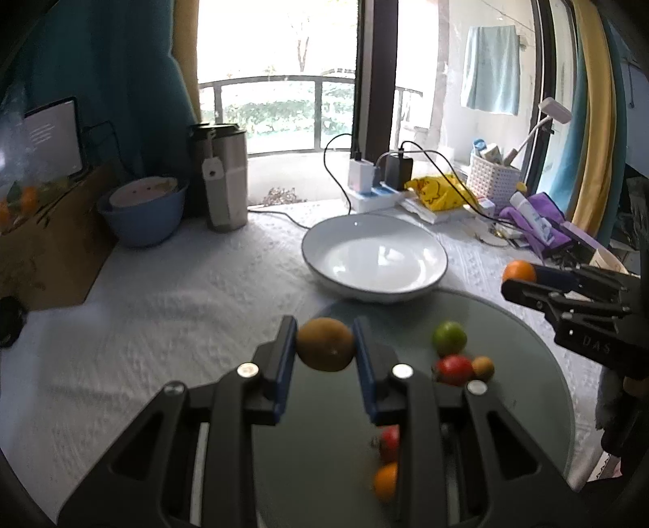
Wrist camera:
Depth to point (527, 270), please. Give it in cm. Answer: 15.0 centimeters.
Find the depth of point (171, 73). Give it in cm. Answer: The camera is 21.4 centimeters from point (171, 73).
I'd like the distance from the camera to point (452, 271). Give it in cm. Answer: Close to 30.1 centimeters.
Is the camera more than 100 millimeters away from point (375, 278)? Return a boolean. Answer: true
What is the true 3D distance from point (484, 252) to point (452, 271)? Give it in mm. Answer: They're about 98 millimeters apart.
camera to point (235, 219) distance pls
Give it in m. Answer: Maybe 0.363 meters.
